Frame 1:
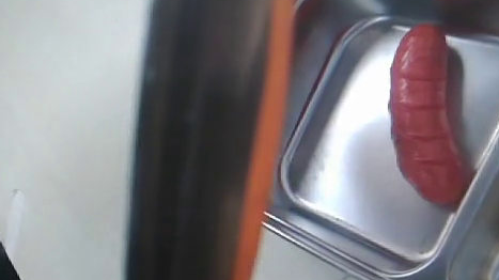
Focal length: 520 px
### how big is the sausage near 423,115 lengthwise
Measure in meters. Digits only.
0.094

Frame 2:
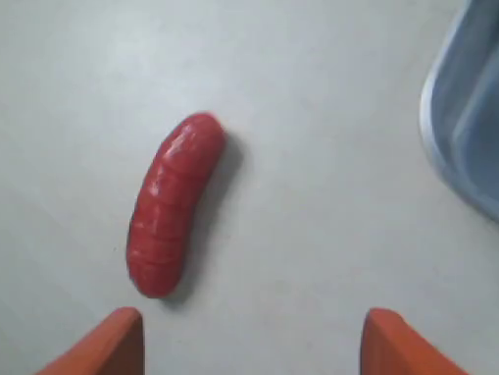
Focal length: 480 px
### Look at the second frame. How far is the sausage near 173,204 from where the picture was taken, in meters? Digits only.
0.229

